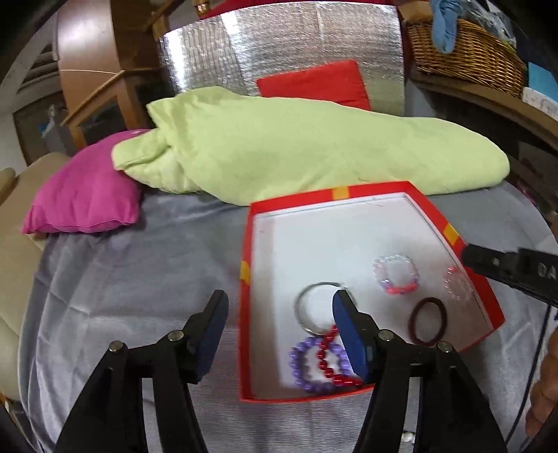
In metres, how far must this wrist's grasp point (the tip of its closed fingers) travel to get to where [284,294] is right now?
0.102

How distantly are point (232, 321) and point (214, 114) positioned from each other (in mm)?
334

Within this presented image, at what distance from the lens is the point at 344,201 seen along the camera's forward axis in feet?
1.047

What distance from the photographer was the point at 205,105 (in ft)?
1.149

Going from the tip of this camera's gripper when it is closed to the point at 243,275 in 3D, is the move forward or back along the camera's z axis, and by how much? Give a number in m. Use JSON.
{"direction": "forward", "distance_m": 0.098}

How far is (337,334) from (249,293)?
104 mm

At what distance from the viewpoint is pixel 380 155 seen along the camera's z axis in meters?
0.304

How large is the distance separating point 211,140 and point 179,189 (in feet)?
0.396

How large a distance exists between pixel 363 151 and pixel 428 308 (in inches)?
9.90

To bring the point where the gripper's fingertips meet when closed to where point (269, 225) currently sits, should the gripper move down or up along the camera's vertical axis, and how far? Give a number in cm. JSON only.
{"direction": "up", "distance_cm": 5.5}

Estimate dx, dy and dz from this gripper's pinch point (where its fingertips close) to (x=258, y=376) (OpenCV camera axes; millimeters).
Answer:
(-19, 92, 38)

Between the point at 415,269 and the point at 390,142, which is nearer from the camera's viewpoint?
the point at 415,269

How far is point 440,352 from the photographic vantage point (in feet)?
0.189

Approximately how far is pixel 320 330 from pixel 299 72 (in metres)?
0.852

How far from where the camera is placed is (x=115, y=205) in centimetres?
34.0

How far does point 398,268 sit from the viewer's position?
0.717ft

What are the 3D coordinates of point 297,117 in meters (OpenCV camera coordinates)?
(0.030, -0.193, 0.300)

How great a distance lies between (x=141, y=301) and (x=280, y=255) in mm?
215

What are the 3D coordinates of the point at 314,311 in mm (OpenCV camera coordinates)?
(36, 73, 207)

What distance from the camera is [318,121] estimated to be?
0.298 m

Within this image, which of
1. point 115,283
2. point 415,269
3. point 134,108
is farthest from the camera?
point 134,108

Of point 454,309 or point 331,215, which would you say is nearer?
point 454,309

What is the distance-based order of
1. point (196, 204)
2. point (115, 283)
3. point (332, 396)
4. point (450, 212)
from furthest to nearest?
point (196, 204) > point (115, 283) > point (450, 212) > point (332, 396)

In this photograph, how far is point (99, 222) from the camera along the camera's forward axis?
1.114 ft

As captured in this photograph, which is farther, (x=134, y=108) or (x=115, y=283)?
(x=134, y=108)

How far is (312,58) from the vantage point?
61.2 cm

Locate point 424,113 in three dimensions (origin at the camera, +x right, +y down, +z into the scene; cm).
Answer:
(70.4, -60.9, 72.3)
